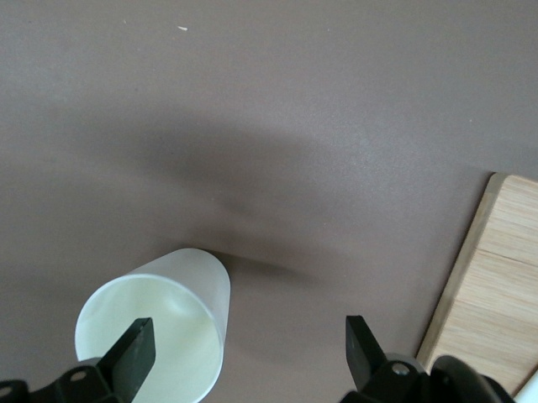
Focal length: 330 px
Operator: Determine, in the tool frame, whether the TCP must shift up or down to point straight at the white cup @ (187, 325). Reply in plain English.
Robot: In the end effector's frame, pointing straight at the white cup @ (187, 325) requires the gripper to move down.
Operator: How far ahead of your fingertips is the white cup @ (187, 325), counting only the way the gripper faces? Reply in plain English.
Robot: Depth-wise, along the approach, the white cup @ (187, 325) lies in front of the fingers by 6.0 cm.
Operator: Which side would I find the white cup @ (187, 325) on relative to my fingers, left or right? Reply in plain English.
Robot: With the gripper as reference, the white cup @ (187, 325) sits to the left.
